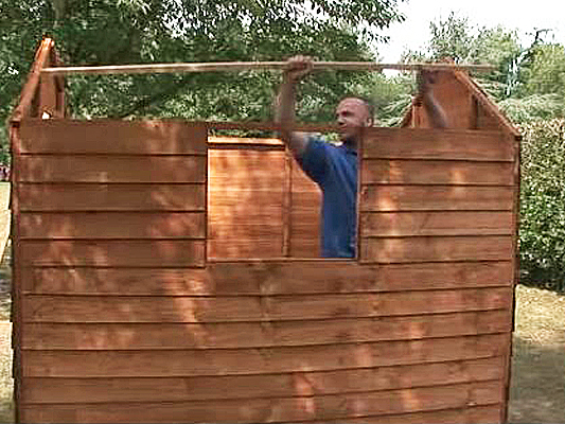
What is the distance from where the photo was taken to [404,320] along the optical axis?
3.88 metres

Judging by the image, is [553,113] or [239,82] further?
[553,113]

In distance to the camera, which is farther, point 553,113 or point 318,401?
point 553,113

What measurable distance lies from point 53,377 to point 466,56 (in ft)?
125

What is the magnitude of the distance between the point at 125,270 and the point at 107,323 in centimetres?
24

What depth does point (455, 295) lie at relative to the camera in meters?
3.97

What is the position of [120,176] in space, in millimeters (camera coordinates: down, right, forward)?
(-146, -669, 3509)

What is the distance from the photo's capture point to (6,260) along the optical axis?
13.1 metres

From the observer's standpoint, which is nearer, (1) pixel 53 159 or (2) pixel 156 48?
(1) pixel 53 159

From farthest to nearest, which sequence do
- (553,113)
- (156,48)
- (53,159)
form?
(553,113) > (156,48) > (53,159)

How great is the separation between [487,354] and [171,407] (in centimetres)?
153

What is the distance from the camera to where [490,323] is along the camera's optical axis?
4068mm

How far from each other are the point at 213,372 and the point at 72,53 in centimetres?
608

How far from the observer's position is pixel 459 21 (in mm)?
40297

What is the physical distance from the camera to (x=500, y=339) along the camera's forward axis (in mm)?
4107

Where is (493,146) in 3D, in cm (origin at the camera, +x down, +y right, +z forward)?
(-31, 99, 398)

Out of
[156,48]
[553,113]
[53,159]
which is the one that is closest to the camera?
[53,159]

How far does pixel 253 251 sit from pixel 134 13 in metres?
3.64

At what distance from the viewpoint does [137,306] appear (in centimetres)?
359

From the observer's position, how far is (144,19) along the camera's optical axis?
8917mm

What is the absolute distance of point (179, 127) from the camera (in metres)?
3.51

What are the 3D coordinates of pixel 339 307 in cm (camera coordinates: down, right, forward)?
(42, 25, 376)

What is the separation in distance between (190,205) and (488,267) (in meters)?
1.47
